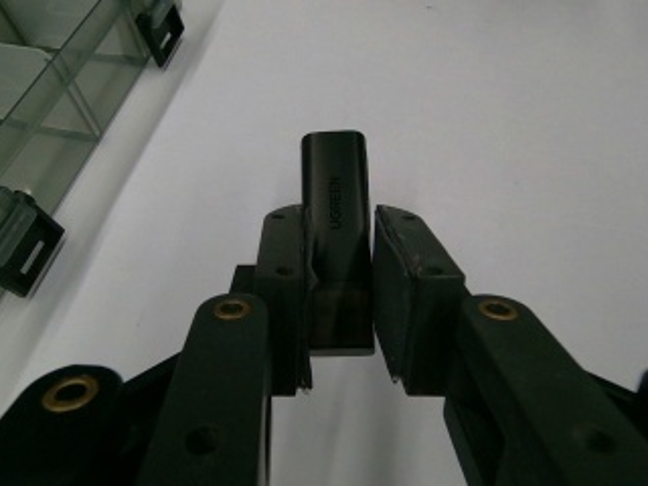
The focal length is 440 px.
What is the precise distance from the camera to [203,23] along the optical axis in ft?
0.724

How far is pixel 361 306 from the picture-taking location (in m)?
0.095

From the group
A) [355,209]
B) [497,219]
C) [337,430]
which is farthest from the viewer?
[497,219]

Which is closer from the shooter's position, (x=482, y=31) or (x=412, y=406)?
(x=412, y=406)

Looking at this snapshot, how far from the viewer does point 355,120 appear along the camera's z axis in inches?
7.36

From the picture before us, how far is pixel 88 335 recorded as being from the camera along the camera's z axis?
0.140m

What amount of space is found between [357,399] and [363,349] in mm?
45

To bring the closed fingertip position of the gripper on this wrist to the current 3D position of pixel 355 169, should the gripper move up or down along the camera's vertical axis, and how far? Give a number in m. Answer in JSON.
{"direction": "up", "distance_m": 0.026}

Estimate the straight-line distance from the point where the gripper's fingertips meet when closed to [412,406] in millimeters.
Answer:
48

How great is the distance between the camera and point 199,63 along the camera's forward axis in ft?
0.673

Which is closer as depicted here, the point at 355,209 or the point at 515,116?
the point at 355,209

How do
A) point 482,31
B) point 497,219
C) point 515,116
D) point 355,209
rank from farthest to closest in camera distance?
point 482,31 → point 515,116 → point 497,219 → point 355,209

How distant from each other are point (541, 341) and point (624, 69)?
199 millimetres

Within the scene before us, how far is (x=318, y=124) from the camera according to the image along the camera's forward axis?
186mm

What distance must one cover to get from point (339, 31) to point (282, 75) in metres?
0.042

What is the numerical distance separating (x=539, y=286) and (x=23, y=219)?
169 mm

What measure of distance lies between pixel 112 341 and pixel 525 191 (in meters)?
0.156

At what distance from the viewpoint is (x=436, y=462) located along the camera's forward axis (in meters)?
0.123

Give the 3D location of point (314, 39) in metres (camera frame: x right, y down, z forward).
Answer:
(-0.005, -0.099, 0.214)

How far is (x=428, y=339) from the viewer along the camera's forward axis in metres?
0.075

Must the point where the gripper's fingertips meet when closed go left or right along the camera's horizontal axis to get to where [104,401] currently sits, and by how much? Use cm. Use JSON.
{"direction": "left", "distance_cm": 3.4}

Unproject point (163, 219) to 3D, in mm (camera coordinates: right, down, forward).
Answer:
(-60, -9, 162)

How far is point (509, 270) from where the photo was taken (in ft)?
0.500

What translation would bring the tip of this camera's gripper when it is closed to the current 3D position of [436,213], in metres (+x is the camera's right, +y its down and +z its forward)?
(0.035, -0.018, 0.050)

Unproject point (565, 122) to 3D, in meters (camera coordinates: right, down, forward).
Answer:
(0.102, -0.051, 0.187)
